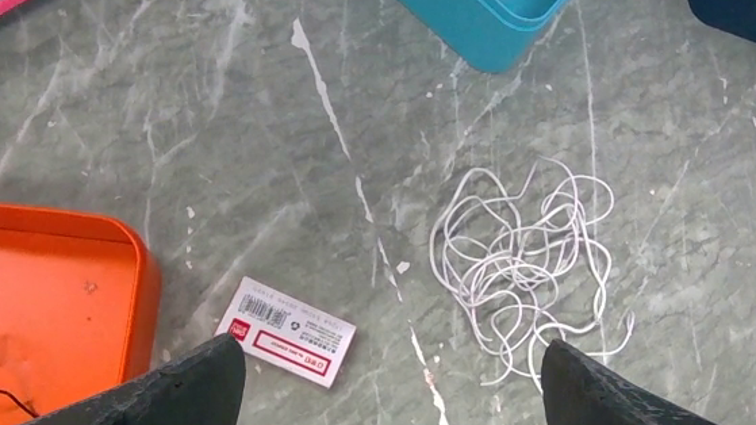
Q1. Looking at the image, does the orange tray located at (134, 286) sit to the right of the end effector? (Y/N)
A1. N

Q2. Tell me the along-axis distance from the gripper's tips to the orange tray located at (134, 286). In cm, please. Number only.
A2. 8.2

